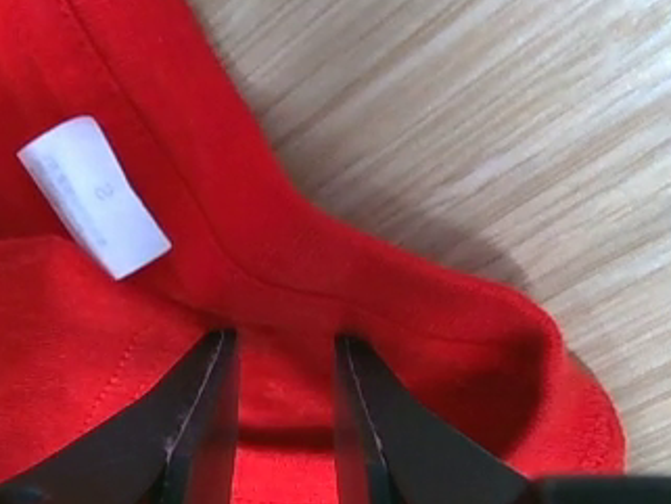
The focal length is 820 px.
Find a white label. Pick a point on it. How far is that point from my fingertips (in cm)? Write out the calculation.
Where the fingertips would meet: pixel (280, 355), depth ≈ 14.9 cm
White label: pixel (72, 164), depth ≈ 13.0 cm
Forward = object depth - fingertip depth = 13.0 - 14.9 = -1.9 cm
Right of the fingertips ≈ -3.3 cm
Down from the fingertips ≈ -3.3 cm
Distance = sqrt(forward^2 + right^2 + down^2) = sqrt((-1.9)^2 + (-3.3)^2 + (-3.3)^2) = 5.0 cm
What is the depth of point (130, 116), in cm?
13.3
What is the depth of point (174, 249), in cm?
14.1
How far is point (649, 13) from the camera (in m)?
0.115
